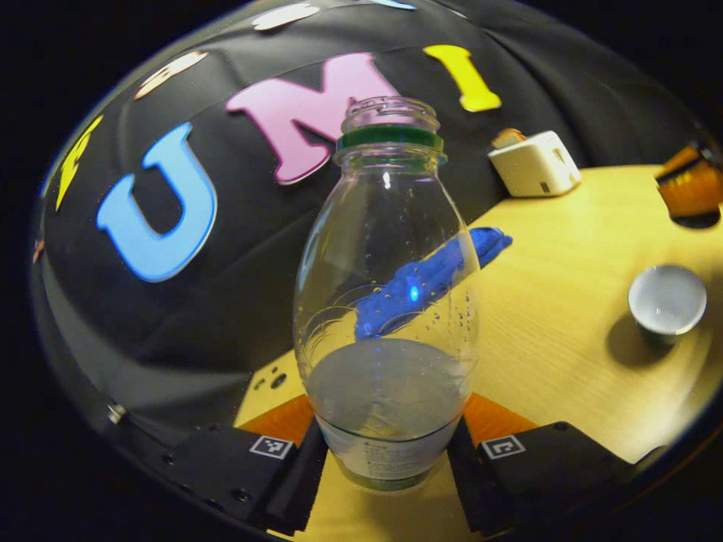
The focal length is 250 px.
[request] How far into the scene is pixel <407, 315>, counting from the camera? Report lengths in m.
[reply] Roughly 0.061 m from the viewpoint.
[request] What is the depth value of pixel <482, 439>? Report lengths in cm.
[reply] 6.0 cm, roughly.
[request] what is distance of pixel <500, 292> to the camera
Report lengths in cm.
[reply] I'd say 29.4 cm.
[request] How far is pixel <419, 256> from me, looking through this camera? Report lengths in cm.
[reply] Somewhere near 6.1 cm.
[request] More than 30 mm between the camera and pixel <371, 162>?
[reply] yes
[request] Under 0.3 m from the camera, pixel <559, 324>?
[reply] yes
